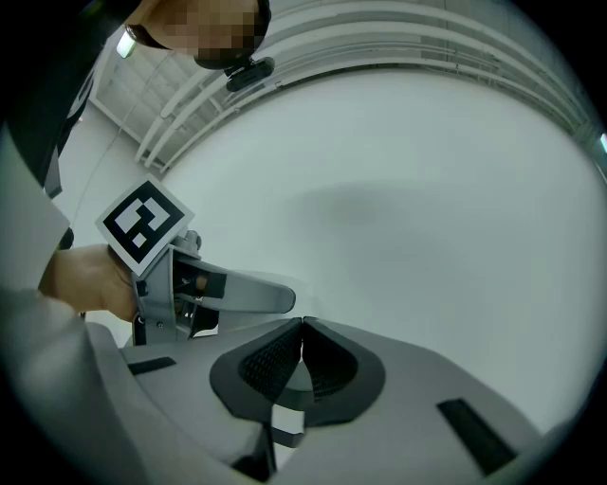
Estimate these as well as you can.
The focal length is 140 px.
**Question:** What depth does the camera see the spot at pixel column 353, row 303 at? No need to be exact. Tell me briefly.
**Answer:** The spot at pixel column 353, row 303 has a depth from the camera of 18 centimetres.

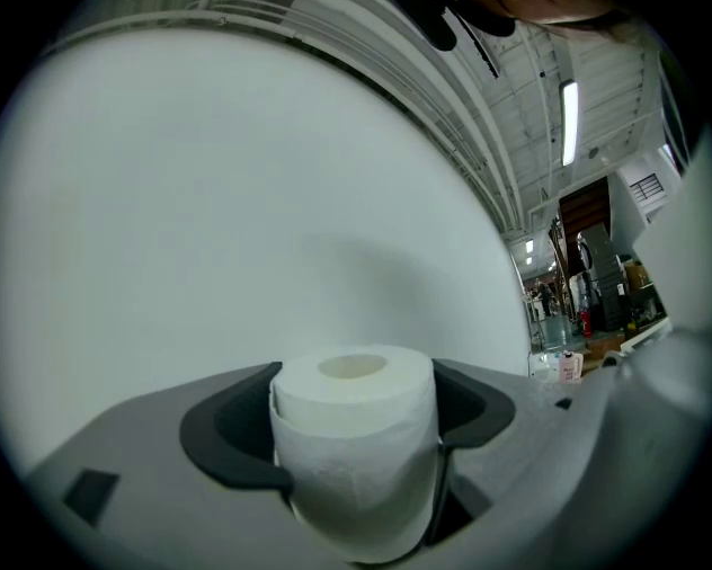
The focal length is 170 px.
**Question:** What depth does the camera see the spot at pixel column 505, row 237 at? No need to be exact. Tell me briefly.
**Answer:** The spot at pixel column 505, row 237 has a depth from the camera of 245 centimetres.

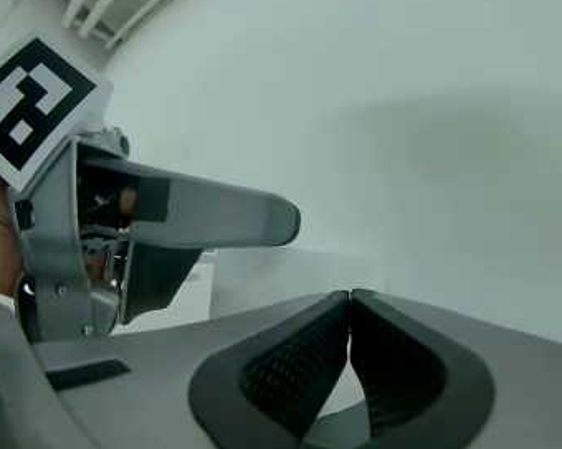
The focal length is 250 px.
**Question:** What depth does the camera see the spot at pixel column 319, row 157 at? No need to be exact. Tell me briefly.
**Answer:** The spot at pixel column 319, row 157 has a depth from the camera of 26 centimetres.

